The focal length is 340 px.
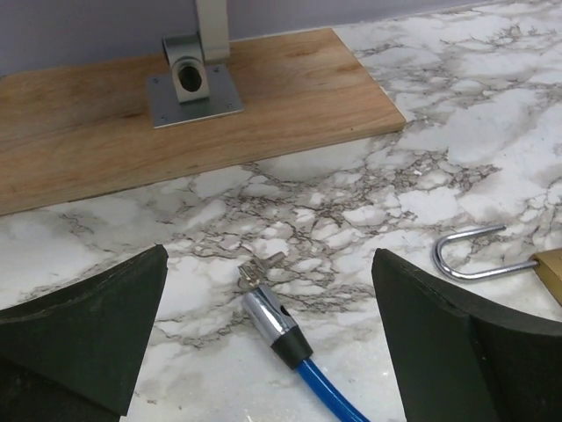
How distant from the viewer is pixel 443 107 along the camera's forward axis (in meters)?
0.419

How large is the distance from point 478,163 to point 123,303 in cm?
37.4

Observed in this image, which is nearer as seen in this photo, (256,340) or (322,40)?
(256,340)

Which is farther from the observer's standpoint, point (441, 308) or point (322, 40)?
point (322, 40)

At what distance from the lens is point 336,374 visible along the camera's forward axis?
0.241 m

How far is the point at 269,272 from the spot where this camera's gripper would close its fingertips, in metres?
0.140

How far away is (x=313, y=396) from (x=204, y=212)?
180mm

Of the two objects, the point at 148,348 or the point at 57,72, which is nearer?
the point at 148,348

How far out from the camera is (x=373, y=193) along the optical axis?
13.28 inches

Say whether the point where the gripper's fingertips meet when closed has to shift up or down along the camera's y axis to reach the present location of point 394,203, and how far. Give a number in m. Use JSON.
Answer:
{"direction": "up", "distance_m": 0.030}

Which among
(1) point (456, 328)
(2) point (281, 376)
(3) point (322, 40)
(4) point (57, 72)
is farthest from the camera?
(3) point (322, 40)

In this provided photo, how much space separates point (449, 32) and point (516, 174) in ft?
0.983

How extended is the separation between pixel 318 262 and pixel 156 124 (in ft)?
0.753

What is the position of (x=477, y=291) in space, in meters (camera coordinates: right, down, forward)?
(0.159, 0.062, 0.279)

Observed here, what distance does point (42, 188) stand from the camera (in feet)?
1.044

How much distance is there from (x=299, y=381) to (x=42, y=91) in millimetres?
430

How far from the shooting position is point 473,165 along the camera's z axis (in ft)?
1.189

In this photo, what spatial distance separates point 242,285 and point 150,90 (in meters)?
0.275

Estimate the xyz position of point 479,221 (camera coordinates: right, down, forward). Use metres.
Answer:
(0.184, 0.006, 0.321)

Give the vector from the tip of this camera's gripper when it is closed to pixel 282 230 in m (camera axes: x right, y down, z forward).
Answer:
(0.005, -0.005, 0.161)

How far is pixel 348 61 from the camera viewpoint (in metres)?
0.454

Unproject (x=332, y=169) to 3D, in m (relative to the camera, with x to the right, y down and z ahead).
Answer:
(0.051, -0.047, 0.355)

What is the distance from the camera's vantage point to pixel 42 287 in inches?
10.78

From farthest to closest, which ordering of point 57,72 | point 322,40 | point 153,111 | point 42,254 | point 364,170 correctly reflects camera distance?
point 322,40 → point 57,72 → point 153,111 → point 364,170 → point 42,254

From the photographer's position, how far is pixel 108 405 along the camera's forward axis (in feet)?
0.331

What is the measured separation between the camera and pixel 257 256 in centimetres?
29.5

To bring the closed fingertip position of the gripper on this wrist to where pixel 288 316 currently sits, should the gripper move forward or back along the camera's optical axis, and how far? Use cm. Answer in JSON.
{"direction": "forward", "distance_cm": 9.3}
